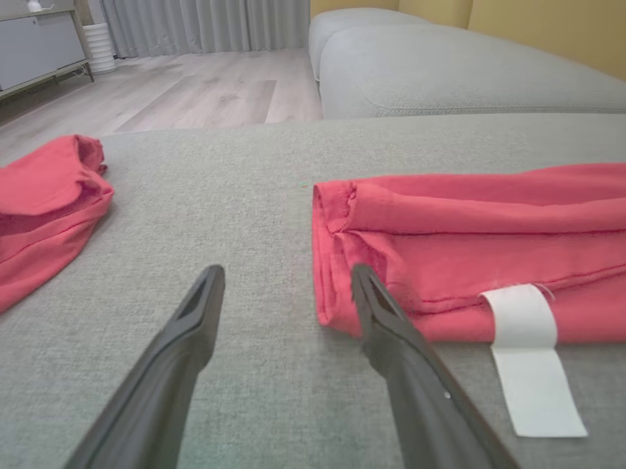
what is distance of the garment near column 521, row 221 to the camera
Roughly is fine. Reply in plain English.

About 167 mm from the camera.

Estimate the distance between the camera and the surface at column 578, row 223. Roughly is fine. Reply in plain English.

Its depth is about 170 mm.

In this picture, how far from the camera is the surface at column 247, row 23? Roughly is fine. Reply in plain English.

I'd say 3147 mm.

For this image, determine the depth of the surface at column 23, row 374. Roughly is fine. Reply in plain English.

Its depth is about 126 mm.

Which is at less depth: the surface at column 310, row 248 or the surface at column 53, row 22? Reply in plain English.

The surface at column 310, row 248 is nearer.

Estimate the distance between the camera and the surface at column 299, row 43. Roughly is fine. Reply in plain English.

Depth: 3268 mm.

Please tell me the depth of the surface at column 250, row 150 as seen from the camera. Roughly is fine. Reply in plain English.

Close to 299 mm.

